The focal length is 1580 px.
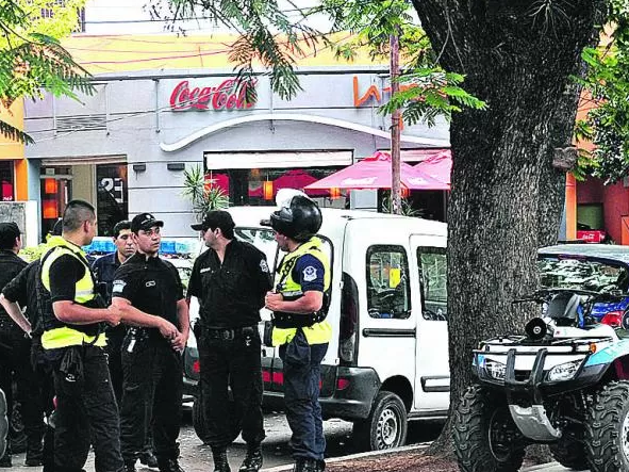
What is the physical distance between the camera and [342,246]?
41.4 feet

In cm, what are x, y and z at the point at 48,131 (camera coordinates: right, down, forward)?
(-628, -246, 3734)

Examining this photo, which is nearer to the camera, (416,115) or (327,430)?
(416,115)

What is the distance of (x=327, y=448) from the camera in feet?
45.8

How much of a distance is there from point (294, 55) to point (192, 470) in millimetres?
4739

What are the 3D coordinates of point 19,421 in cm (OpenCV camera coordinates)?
(-248, 156, 1326)

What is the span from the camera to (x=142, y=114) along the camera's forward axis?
3752 centimetres

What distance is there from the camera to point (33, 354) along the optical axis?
414 inches

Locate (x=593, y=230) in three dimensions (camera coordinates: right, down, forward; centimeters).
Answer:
(701, -13, 3974)

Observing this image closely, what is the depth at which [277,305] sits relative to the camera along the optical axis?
1027cm

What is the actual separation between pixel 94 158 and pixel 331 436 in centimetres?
2482

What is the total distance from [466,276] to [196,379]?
3331 millimetres

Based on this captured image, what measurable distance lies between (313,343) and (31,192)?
96.7 ft

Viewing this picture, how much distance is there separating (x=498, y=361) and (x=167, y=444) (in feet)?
8.45

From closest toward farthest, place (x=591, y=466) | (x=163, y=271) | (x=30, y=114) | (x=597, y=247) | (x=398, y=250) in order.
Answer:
1. (x=591, y=466)
2. (x=163, y=271)
3. (x=398, y=250)
4. (x=597, y=247)
5. (x=30, y=114)

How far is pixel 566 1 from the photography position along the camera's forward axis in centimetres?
1091

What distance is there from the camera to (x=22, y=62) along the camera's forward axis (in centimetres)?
711

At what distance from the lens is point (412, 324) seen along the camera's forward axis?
1310 cm

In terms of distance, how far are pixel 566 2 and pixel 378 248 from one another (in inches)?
113

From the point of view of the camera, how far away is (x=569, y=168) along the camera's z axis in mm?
13195

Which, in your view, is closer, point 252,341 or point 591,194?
point 252,341

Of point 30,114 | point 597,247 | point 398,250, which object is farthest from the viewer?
point 30,114

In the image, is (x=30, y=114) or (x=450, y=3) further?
(x=30, y=114)
